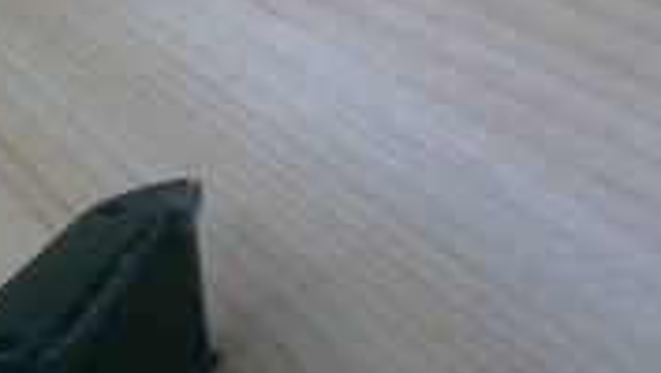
**Question:** what's the gap in depth from point (352, 259) to point (28, 72)
No need to be exact.
**Answer:** roughly 2 centimetres

**Question:** Estimate the distance from the camera to point (595, 229). No need to be exact.
**Answer:** roughly 11 centimetres

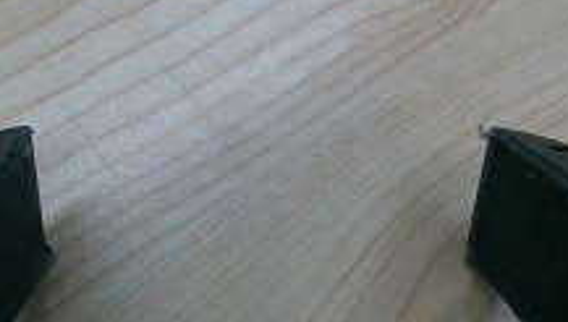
**Question:** Estimate the distance from the camera to point (441, 19). No need to be exact.
**Answer:** roughly 13 centimetres

